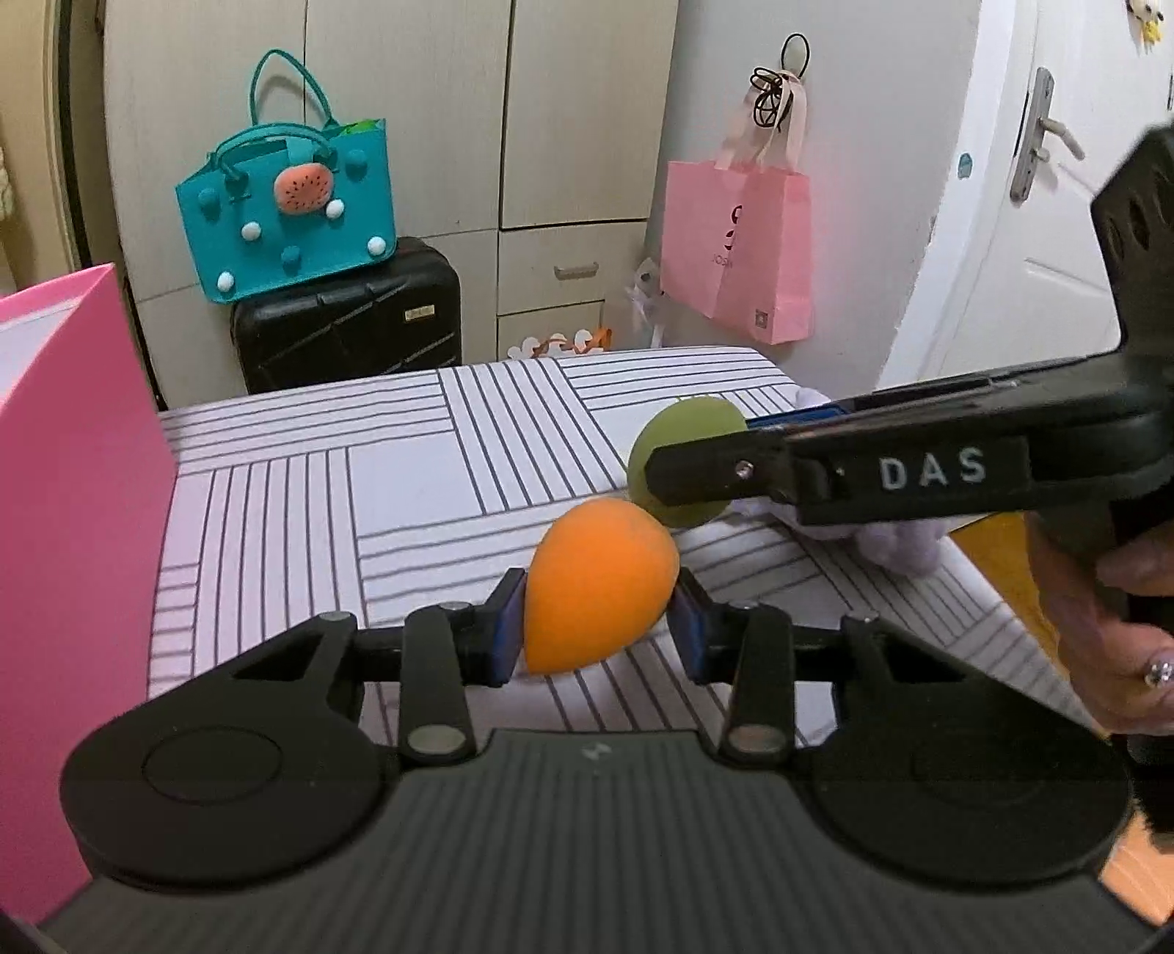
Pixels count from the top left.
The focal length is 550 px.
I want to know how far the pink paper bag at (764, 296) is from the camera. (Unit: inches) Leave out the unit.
29
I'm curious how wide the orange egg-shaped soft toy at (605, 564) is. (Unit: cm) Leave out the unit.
4
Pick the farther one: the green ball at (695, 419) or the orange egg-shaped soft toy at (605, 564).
green ball
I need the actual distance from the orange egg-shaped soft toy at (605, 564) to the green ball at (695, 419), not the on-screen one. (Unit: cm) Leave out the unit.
7
